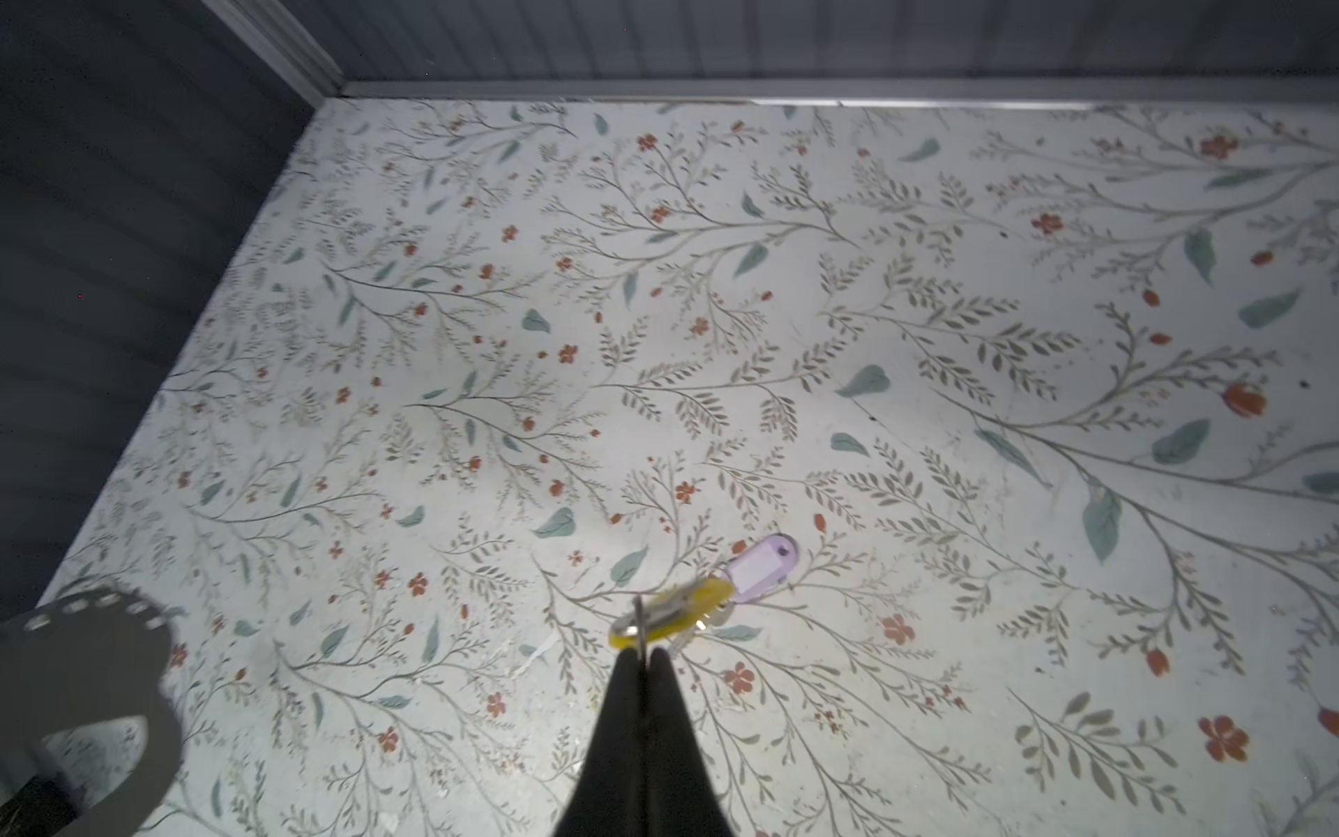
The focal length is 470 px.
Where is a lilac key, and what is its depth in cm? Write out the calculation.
Location: (769, 559)
Opposite edges: (734, 584), (796, 544)
Apparent span = sqrt((796 - 734)^2 + (584 - 544)^2) = 74 px
Actual span ≈ 4.4 cm
Distance = focal length * actual span / apparent span = 470 * 4.4 / 74 = 27.9 cm
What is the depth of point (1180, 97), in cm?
28.7
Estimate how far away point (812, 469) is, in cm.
29.2
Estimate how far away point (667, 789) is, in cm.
6.2
